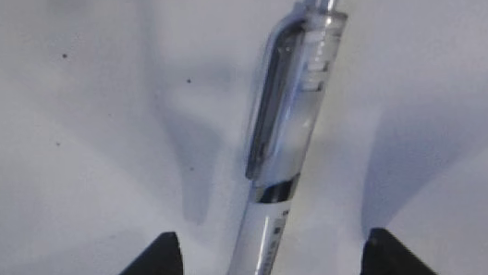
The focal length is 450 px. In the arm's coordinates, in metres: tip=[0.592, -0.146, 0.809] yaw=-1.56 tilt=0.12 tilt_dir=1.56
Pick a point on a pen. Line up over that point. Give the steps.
Pen: pixel (285, 167)
Going straight down, the gripper lands at: (269, 234)
Error right in the picture ≈ 0.003 m
Error up in the picture ≈ 0.020 m
Picture right, in the arm's axes = (cos(yaw), sin(yaw)) = (cos(-1.56), sin(-1.56)) = (0.011, -1.000)
Picture up, in the arm's axes = (-sin(yaw), cos(yaw)) = (1.000, 0.011)
Move = error right × picture right + error up × picture up = 0.003 × (0.011, -1.000) + 0.020 × (1.000, 0.011) = (0.020, -0.003) m
New position = tip + move = (0.592, -0.146) + (0.020, -0.003) = (0.612, -0.149) m
Distance to move = √(0.020² + (-0.003)²) = 0.02022 m
Lined up before the move (within 0.02 m)? 0.02022 ≥ 0.02, so no
